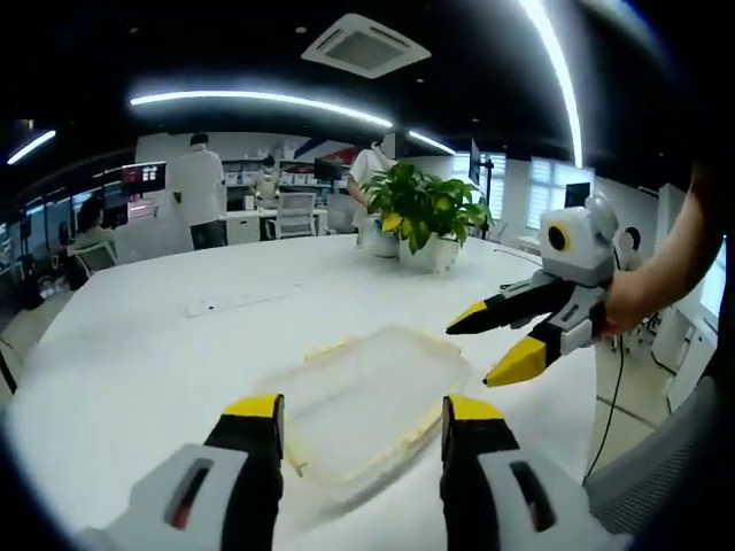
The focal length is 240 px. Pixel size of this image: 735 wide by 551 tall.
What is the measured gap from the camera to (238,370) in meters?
0.262

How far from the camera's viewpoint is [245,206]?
184.93 inches

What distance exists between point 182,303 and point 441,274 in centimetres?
67.9

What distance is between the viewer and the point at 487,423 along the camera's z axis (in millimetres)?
73

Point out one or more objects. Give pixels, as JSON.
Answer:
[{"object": "clear plastic food container", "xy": [372, 396]}]

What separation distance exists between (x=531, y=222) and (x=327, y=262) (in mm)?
5394

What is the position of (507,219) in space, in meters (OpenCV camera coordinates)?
(3.262, -1.470, 4.737)

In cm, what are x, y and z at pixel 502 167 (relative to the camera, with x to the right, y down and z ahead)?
(327.4, -277.9, 460.1)

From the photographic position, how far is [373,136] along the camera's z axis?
214.09 inches

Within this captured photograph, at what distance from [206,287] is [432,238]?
603mm

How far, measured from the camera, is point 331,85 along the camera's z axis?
116.35 inches

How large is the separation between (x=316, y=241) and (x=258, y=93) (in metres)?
3.781

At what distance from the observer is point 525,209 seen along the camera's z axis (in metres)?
4.398

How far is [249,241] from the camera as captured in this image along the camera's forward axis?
105.58 inches

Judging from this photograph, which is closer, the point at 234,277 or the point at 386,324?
the point at 386,324

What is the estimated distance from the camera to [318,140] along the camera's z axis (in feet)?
17.778

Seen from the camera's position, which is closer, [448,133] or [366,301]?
[366,301]

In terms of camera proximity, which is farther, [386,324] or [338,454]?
[386,324]
